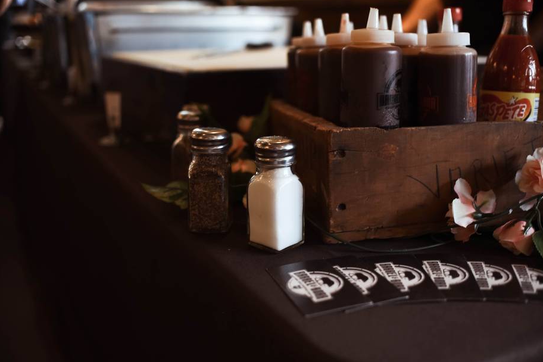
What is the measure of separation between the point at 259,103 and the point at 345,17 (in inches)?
16.5

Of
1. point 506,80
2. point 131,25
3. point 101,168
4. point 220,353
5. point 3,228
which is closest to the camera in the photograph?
point 220,353

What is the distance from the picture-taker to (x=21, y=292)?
2.03 meters

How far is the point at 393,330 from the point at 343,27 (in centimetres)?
55

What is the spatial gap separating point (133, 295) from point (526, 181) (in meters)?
0.70

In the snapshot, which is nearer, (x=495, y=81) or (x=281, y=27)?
(x=495, y=81)

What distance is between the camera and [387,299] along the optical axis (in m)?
0.64

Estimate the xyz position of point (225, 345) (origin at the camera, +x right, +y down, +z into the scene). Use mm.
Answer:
(-57, 203, 703)

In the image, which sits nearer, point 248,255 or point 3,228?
point 248,255

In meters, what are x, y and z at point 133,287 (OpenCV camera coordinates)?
(-0.26, 0.20, 1.06)

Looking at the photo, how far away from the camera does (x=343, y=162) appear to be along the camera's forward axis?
2.61 feet

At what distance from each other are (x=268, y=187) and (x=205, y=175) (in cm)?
13

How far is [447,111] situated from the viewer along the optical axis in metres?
0.82

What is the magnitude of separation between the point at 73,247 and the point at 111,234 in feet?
1.59

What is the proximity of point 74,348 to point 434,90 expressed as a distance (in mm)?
1191

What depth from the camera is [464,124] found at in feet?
2.71

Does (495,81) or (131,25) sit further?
(131,25)

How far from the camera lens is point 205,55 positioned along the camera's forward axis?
1645 mm

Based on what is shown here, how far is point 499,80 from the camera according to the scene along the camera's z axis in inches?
33.8

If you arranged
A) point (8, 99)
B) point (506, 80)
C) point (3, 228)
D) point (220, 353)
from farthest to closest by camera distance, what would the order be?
point (8, 99) > point (3, 228) > point (506, 80) > point (220, 353)

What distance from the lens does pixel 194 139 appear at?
0.84 meters

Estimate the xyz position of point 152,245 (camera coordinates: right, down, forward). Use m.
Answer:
(-0.20, 0.11, 0.97)

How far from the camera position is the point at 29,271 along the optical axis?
7.36 ft
